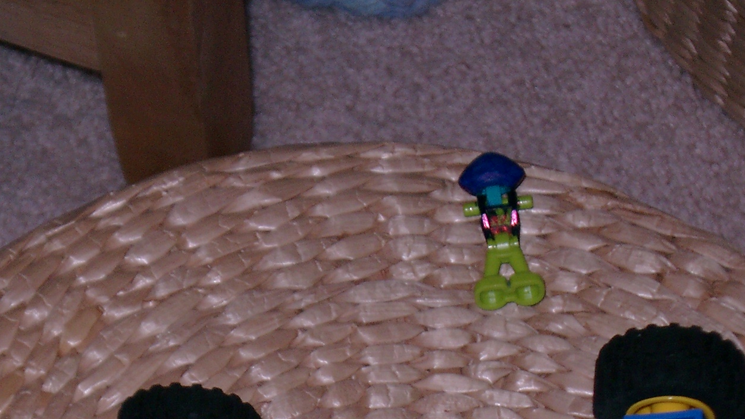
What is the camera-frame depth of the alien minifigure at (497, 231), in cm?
86.6
